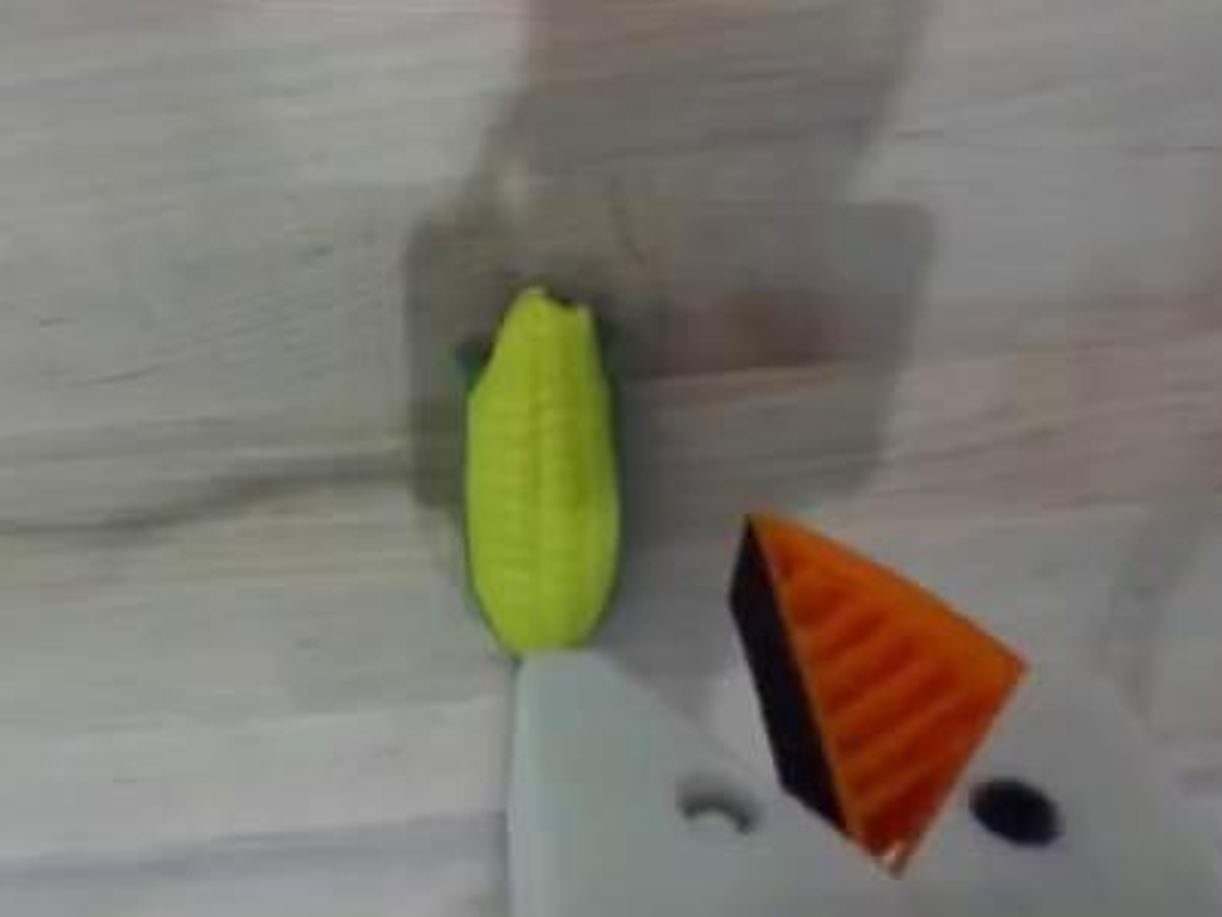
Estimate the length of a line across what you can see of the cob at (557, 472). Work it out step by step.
True span: about 3.1 cm
Opposite edges: (465, 472), (618, 472)
Span in pixels = 618 - 465 = 153 px
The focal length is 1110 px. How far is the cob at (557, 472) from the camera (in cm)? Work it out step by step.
Distance = focal length * true span / span in pixels = 1110 * 3.1 / 153 = 22.5 cm
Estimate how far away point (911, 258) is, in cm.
22.7
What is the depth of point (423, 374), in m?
0.236
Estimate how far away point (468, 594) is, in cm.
26.7
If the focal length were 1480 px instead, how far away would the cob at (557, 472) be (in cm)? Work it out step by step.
Distance = focal length * true span / span in pixels = 1480 * 3.1 / 153 = 30.0 cm
